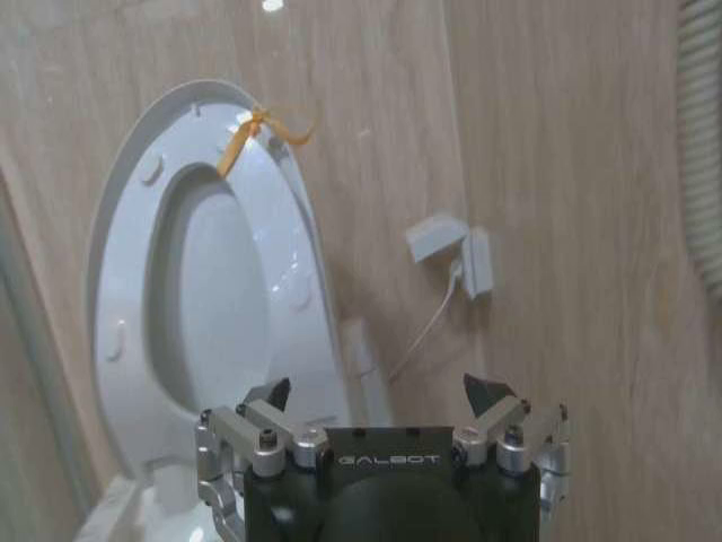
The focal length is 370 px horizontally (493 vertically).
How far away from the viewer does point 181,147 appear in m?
0.566

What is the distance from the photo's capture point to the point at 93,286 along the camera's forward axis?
55.2 centimetres

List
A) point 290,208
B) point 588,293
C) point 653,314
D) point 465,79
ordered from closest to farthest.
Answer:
point 653,314
point 588,293
point 290,208
point 465,79

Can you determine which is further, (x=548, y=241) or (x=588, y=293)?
(x=548, y=241)

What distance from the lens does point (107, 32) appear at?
0.807 meters

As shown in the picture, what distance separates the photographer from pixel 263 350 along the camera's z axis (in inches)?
23.88

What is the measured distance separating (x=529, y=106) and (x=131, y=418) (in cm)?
67.0

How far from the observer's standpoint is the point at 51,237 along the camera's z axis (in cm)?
88.3

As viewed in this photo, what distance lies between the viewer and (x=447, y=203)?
34.15 inches

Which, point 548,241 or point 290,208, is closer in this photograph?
point 548,241

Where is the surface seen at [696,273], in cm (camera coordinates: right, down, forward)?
(24.0, -0.2, 26.4)

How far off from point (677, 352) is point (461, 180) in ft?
1.988

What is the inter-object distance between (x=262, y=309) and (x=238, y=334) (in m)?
0.053

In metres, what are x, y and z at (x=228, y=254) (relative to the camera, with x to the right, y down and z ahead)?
(-0.227, -0.028, 0.598)

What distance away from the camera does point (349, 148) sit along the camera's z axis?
0.846 metres

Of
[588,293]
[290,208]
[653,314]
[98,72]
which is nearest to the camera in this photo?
[653,314]

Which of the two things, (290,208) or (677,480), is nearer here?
(677,480)

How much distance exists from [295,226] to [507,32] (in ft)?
1.204

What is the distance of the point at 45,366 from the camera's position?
91.3cm

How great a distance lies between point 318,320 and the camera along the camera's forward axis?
1.704 ft

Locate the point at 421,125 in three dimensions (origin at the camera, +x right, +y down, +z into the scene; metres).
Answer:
(0.126, -0.261, 0.839)

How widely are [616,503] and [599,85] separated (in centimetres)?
33.9
